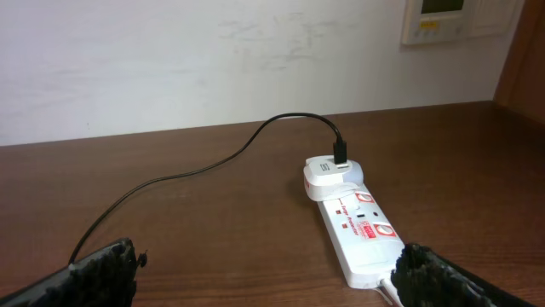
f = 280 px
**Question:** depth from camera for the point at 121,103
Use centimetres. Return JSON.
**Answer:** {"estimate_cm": 57.6}

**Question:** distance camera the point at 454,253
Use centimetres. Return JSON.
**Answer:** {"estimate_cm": 28.2}

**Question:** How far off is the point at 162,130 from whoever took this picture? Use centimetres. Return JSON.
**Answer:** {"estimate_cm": 60.8}

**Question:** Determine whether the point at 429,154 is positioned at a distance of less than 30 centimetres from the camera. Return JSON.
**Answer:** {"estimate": false}

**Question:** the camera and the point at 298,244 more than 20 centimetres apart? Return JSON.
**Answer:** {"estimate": true}

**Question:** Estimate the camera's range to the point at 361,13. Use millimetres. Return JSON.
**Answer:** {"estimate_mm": 522}

